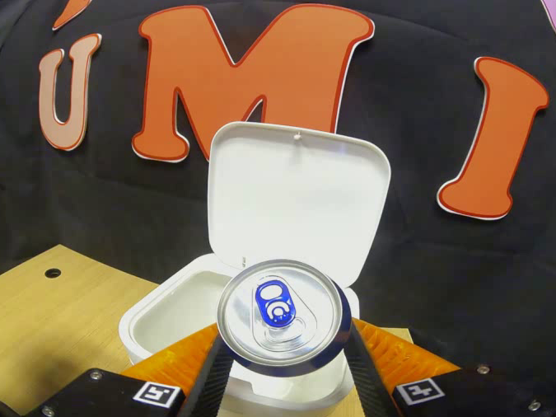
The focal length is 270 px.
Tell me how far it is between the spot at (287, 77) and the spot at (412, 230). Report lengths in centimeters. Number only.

33.3

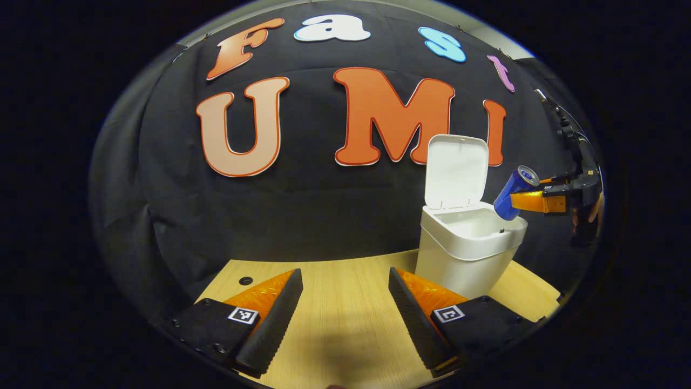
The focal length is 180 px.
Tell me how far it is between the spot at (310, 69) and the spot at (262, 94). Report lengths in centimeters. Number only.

13.9

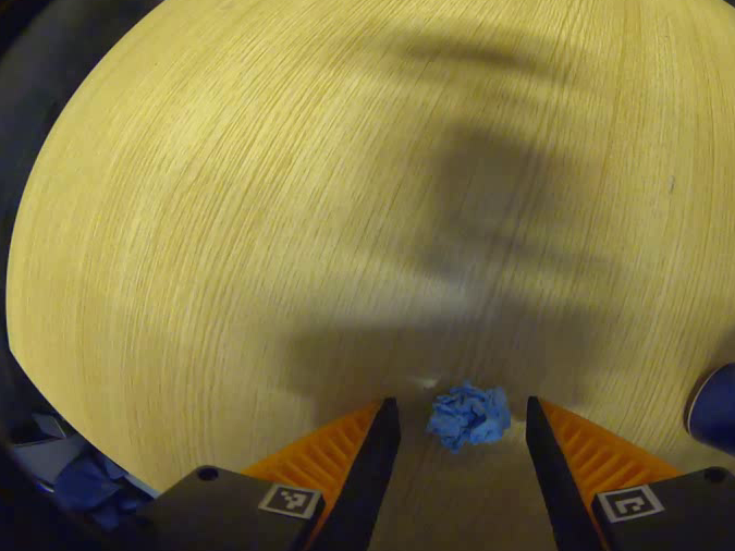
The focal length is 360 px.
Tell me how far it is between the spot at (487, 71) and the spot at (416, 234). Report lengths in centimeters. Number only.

13.2

